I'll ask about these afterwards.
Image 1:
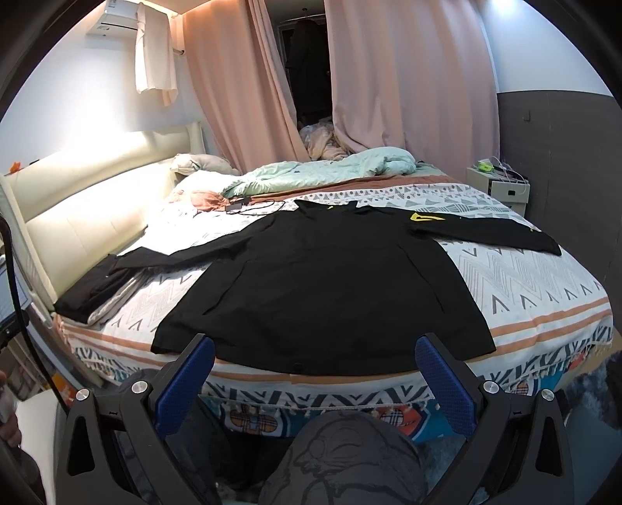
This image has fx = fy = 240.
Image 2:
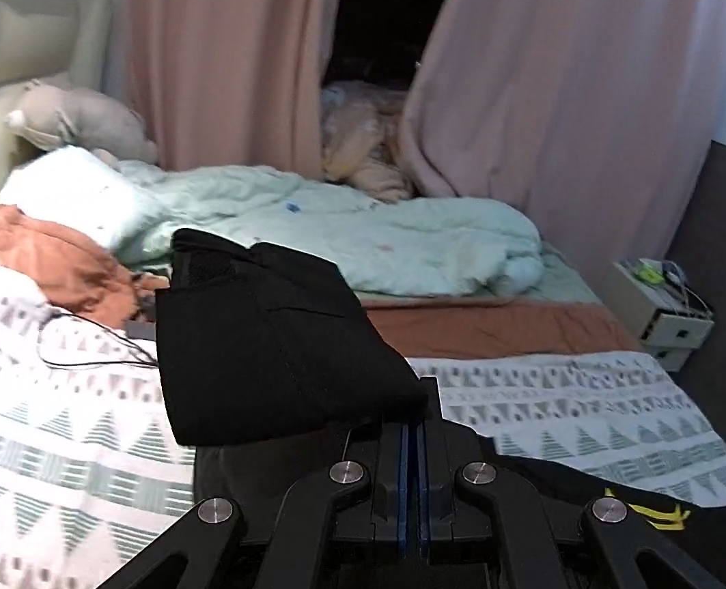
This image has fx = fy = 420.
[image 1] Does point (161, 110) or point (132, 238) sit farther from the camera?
point (161, 110)
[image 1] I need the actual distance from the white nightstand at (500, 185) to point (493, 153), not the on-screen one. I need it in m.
0.463 metres
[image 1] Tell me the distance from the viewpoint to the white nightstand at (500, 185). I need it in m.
1.161 metres
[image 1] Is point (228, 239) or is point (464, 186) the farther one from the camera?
point (464, 186)
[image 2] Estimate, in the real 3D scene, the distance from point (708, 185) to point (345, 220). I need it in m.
1.651 metres
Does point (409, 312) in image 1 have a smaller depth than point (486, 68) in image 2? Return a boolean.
true
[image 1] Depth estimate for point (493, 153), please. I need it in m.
1.350 metres
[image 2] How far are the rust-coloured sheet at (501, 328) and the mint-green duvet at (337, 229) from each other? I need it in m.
0.512 metres
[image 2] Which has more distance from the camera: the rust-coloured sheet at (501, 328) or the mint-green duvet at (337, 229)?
the mint-green duvet
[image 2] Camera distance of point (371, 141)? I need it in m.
1.341 metres
